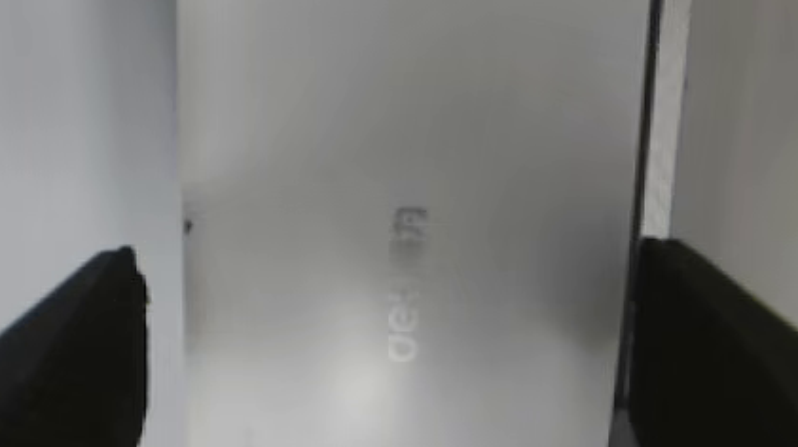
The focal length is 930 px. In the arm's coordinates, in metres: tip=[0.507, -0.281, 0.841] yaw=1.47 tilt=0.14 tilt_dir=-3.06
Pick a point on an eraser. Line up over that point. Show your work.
Eraser: at (408, 72)
Going straight down, the gripper lands at: (384, 269)
Gap right in the picture ≈ 0.003 m
Gap up in the picture ≈ 0.028 m
Picture right, in the arm's axes = (cos(yaw), sin(yaw)) = (cos(1.47), sin(1.47)) = (0.101, 0.995)
Picture up, in the arm's axes = (-sin(yaw), cos(yaw)) = (-0.995, 0.101)
Move = gap right × picture right + gap up × picture up = 0.003 × (0.101, 0.995) + 0.028 × (-0.995, 0.101) = (-0.028, 0.006) m
Target = tip + move = (0.507, -0.281) + (-0.028, 0.006) = (0.479, -0.275) m
Distance to move = √((-0.028)² + 0.006²) = 0.029 m
Already lined up (within 0.02 m)? 0.029 ≥ 0.02, so no
